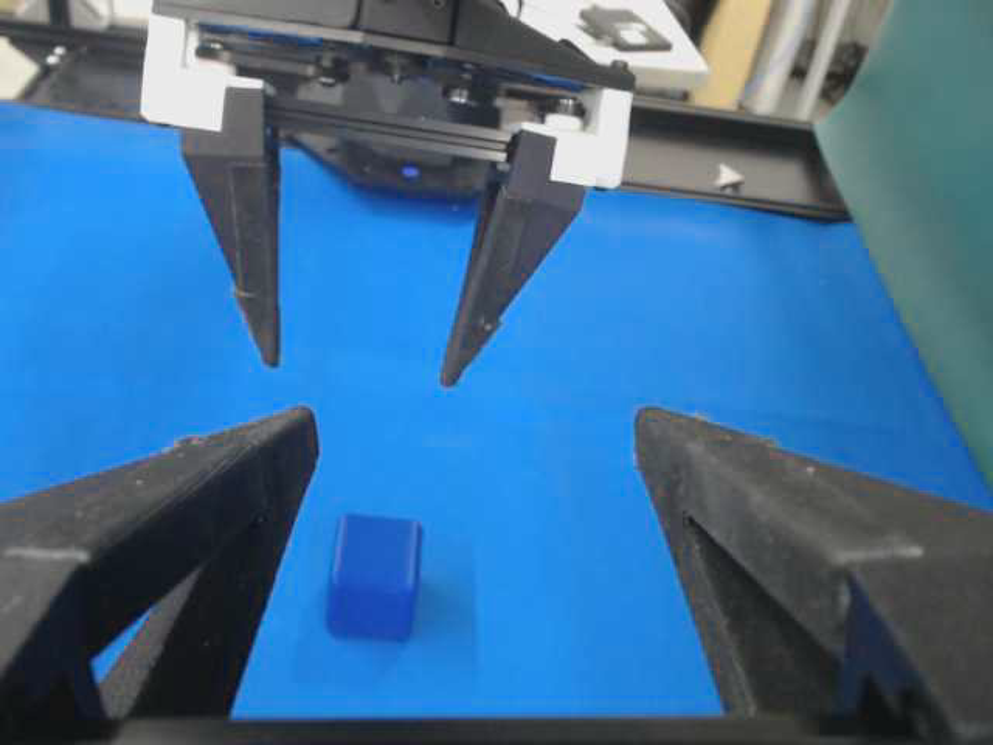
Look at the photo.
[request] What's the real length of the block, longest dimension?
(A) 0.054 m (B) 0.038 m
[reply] A
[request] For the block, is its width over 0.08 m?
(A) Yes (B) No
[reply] B
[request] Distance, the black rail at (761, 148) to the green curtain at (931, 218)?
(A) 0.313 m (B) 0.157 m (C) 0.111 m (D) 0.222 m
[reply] D
